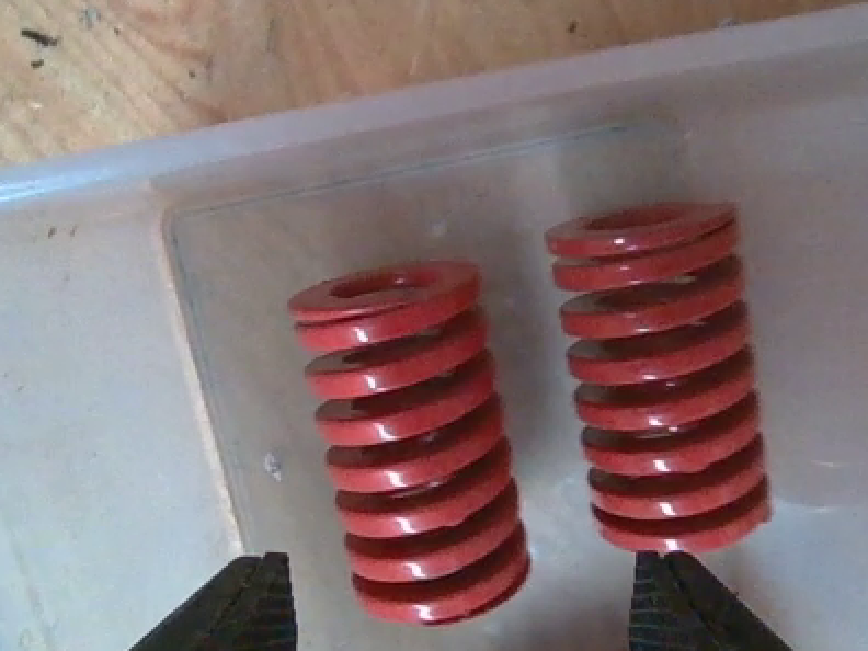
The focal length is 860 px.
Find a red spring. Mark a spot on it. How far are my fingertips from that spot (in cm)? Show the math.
Where the fingertips would meet: pixel (459, 595), depth ≈ 9.5 cm
Red spring: pixel (402, 373), depth ≈ 11.9 cm
Forward = object depth - fingertip depth = 11.9 - 9.5 = 2.4 cm
Right of the fingertips ≈ -0.8 cm
Down from the fingertips ≈ -2.3 cm
Distance = √(forward² + right² + down²) = √(2.4² + (-0.8)² + (-2.3)²) = 3.4 cm
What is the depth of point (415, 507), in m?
0.123
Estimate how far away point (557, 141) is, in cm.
14.7
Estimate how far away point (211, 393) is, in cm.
15.1
